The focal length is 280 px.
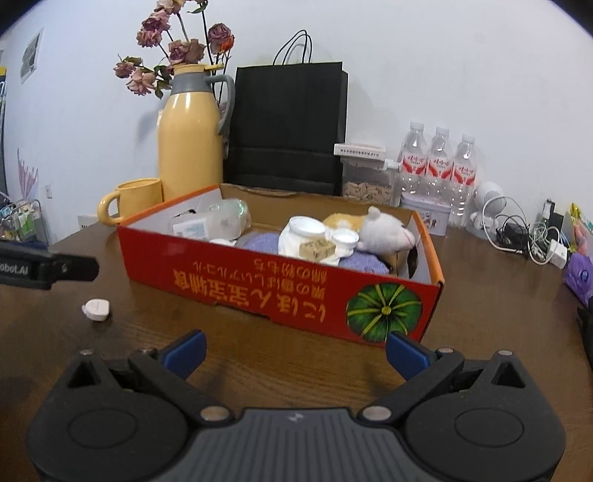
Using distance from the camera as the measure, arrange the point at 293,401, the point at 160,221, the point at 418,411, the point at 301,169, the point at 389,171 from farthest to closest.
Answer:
the point at 301,169, the point at 389,171, the point at 160,221, the point at 293,401, the point at 418,411

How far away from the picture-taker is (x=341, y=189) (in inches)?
22.19

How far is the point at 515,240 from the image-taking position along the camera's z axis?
0.489 m

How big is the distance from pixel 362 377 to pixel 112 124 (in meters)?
1.137

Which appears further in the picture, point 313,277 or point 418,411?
point 313,277

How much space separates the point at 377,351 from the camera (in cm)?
21.6

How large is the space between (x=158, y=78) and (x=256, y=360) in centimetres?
71.0

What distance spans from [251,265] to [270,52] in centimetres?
64.1

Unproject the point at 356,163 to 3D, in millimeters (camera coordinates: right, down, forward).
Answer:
(114, -198, 493)

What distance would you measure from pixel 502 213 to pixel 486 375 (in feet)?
2.101

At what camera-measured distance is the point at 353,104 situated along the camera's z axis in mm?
561

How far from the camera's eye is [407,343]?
0.112 metres

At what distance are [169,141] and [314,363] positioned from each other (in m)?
0.479

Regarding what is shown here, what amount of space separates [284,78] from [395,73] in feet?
0.859

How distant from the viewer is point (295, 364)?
0.662 ft

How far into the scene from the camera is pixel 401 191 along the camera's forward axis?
56.9cm

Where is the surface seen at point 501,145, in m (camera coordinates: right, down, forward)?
(0.493, -0.294, 0.481)

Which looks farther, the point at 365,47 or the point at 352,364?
the point at 365,47

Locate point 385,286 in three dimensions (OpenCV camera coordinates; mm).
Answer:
(64, 14, 192)

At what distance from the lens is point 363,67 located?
0.511m

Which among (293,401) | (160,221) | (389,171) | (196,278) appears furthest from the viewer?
(389,171)

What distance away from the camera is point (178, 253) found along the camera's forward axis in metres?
0.240

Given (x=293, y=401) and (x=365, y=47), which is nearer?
(x=293, y=401)
